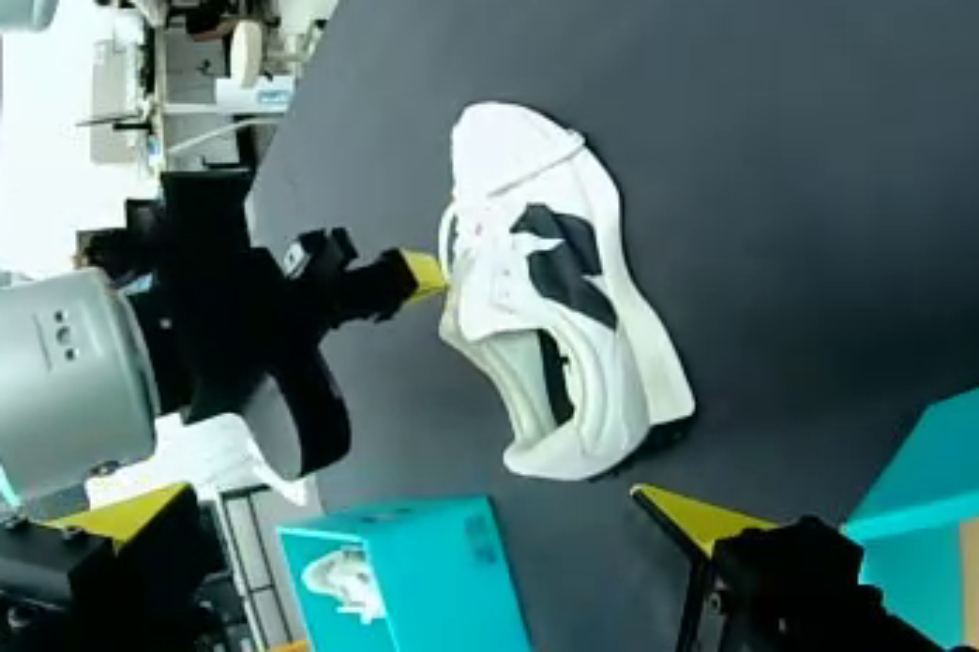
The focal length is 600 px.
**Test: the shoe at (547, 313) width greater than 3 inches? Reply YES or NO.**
YES

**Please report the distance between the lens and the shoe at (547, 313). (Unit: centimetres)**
Estimated at 34.7 centimetres.

